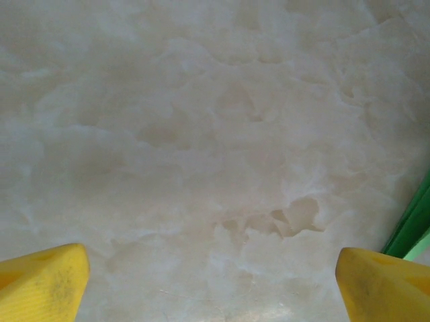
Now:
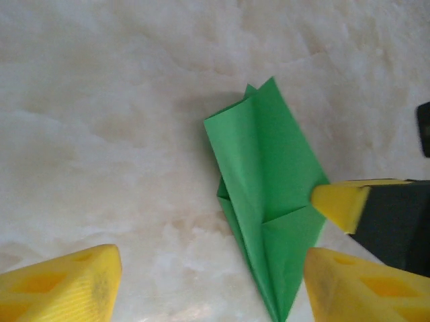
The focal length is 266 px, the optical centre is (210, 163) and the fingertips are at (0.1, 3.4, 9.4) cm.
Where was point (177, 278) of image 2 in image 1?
[232, 281]
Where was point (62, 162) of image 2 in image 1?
[113, 168]
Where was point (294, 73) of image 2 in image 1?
[357, 48]
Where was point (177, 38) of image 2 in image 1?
[216, 33]
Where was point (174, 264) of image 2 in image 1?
[227, 267]
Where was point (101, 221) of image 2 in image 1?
[151, 222]
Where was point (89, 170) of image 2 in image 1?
[138, 175]
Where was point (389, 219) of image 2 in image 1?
out of view
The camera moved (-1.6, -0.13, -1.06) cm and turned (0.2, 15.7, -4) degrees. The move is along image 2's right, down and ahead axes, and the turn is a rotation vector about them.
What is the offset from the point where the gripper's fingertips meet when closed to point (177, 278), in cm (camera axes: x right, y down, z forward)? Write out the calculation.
Match in image 1: (232, 281)
Lens distortion: small
Corrected for the turn = (232, 281) rotated by (-0.2, -15.7, 4) degrees = (150, 283)
Parallax in x = 150 - 177 = -27 px
Pixels from centre = 150 - 210 = -60 px
Depth = (focal length * move right - pixels from centre * move ahead) / parallax = (266 * (-1.6) - (-60) * (-1.06)) / (-27) = (-425.6 - 63.6) / (-27) = -489.2 / (-27) = 18.1 cm
Right of the camera = (x - centre x) * depth / focal length = (177 - 210) * 18.1 / 266 = -2.2 cm
Down from the camera = (y - centre y) * depth / focal length = (278 - 163) * 18.1 / 266 = 7.8 cm
From the fingertips = (right, down, depth) - fingertips = (-2.2, 7.8, 18.1) - (0.1, 3.4, 9.4) = (-2.3, 4.4, 8.7) cm
Would closing now pinch that exact spot? no
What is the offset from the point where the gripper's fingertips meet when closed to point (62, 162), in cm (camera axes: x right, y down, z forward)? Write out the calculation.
Match in image 1: (113, 168)
Lens distortion: small
Corrected for the turn = (113, 168) rotated by (-0.2, -15.7, 4) degrees = (18, 159)
Parallax in x = 18 - 62 = -44 px
Pixels from centre = 18 - 210 = -192 px
Depth = (focal length * move right - pixels from centre * move ahead) / parallax = (266 * (-1.6) - (-192) * (-1.06)) / (-44) = (-425.6 - 203.52) / (-44) = -629.12 / (-44) = 14.3 cm
Right of the camera: about -8.1 cm
Down from the camera: about -0.1 cm
From the fingertips = (right, down, depth) - fingertips = (-8.1, -0.1, 14.3) - (0.1, 3.4, 9.4) = (-8.2, -3.5, 4.9) cm
Would closing now pinch that exact spot? no
